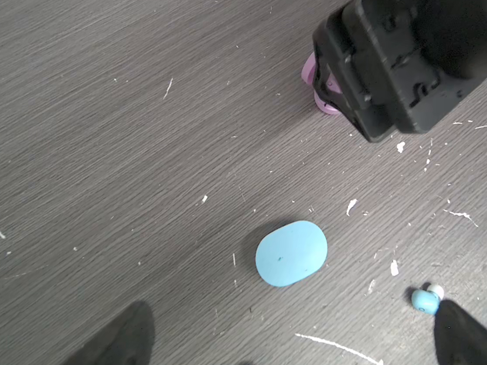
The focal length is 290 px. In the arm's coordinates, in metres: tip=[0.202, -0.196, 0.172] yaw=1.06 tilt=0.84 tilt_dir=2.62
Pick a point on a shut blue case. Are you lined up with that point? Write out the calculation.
Shut blue case: pixel (291, 253)
Spot straight below the gripper: (284, 292)
Gap right in the image ≈ 0.004 m
Gap up in the image ≈ 0.028 m
Image right, in the arm's axes = (cos(yaw), sin(yaw)) = (cos(1.06), sin(1.06)) = (0.489, 0.872)
Image up, in the arm's axes = (-sin(yaw), cos(yaw)) = (-0.872, 0.489)
Move = gap right × image right + gap up × image up = 0.004 × (0.489, 0.872) + 0.028 × (-0.872, 0.489) = (-0.022, 0.017) m
Goal = tip + move = (0.202, -0.196) + (-0.022, 0.017) = (0.180, -0.179) m
Distance to move = √((-0.022)² + 0.017²) = 0.028 m
Lined up (within 0.02 m)? 0.028 ≥ 0.02, so no
